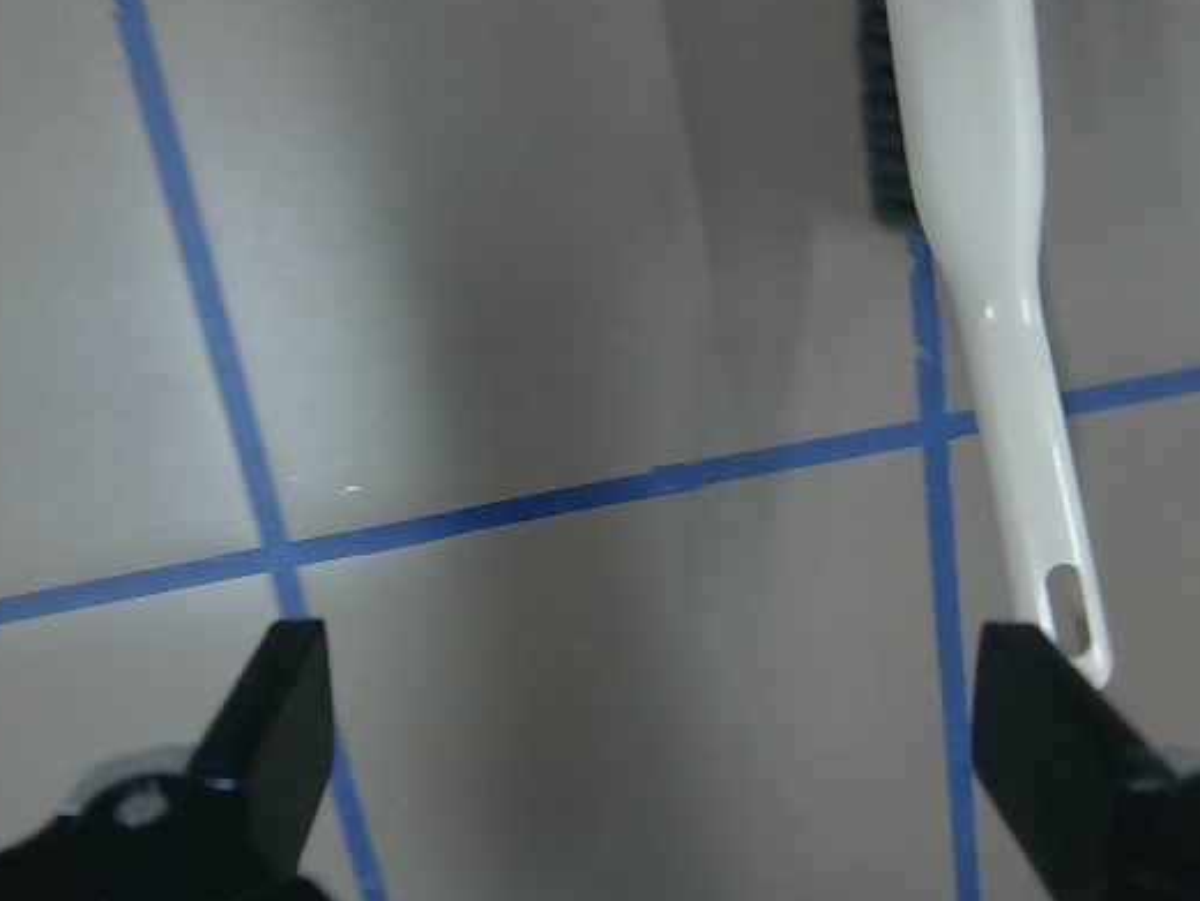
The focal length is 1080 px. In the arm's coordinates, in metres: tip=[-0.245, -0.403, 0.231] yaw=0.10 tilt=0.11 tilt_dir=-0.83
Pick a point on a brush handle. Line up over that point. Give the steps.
Brush handle: pixel (993, 300)
Going straight down, the gripper lands at: (580, 318)
Offset right in the picture ≈ 0.117 m
Offset up in the picture ≈ 0.016 m
Picture right, in the arm's axes = (cos(yaw), sin(yaw)) = (cos(0.10), sin(0.10)) = (0.995, 0.100)
Picture up, in the arm's axes = (-sin(yaw), cos(yaw)) = (-0.100, 0.995)
Move = offset right * picture right + offset up * picture up = 0.117 * (0.995, 0.100) + 0.016 * (-0.100, 0.995) = (0.115, 0.028) m
Target = tip + move = (-0.245, -0.403) + (0.115, 0.028) = (-0.130, -0.375) m
Distance to move = sqrt(0.115^2 + 0.028^2) = 0.118 m
Already lined up (within 0.02 m)? 0.118 >= 0.02, so no
